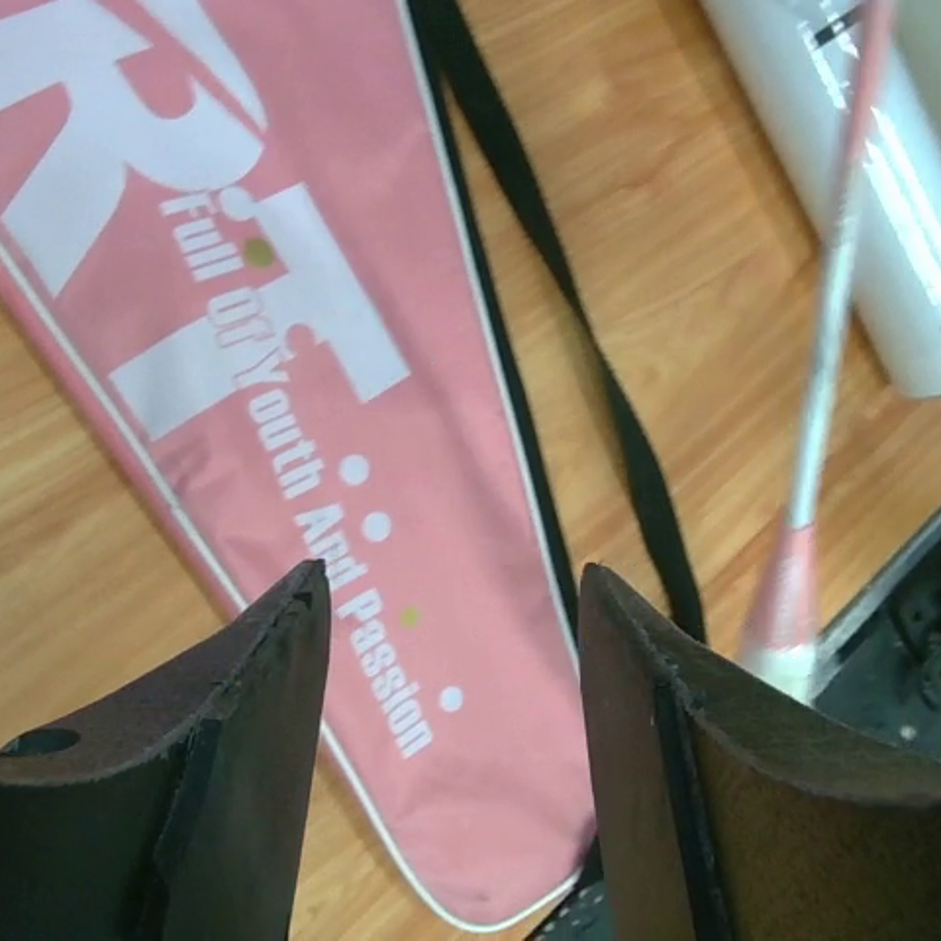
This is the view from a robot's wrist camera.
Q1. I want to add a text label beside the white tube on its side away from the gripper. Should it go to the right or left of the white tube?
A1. right

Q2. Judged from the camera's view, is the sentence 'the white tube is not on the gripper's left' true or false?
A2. true

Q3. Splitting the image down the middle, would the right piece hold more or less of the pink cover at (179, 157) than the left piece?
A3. less

